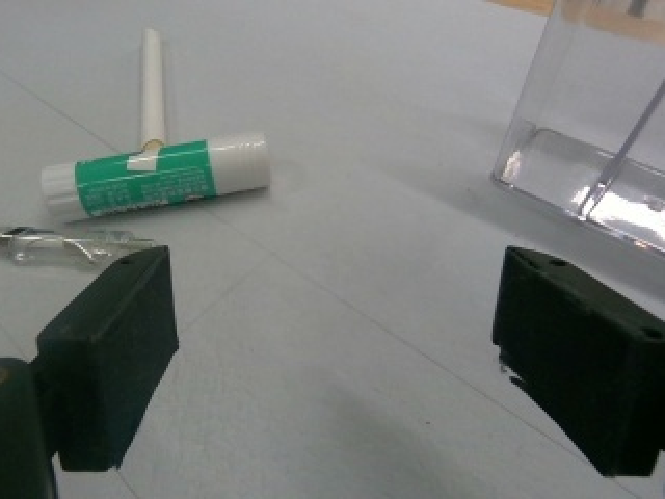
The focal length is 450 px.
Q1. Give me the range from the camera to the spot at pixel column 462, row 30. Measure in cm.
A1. 32.8

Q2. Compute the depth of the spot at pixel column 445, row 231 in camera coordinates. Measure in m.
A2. 0.197

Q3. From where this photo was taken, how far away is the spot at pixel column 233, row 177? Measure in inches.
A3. 7.6

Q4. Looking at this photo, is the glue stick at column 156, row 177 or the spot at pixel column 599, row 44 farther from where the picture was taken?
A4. glue stick at column 156, row 177

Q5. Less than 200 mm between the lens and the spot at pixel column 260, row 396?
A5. yes

